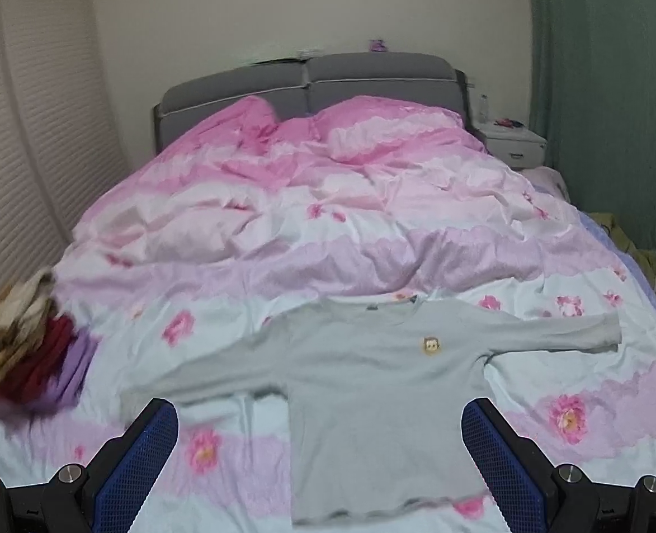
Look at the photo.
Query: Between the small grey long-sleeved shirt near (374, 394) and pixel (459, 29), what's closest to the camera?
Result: small grey long-sleeved shirt near (374, 394)
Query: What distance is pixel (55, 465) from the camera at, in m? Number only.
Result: 0.378
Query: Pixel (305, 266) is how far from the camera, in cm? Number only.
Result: 64.2
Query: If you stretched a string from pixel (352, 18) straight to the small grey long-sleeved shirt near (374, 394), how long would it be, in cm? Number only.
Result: 217.9
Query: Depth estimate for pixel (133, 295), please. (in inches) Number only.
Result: 27.4
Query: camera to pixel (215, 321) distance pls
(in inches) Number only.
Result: 22.9
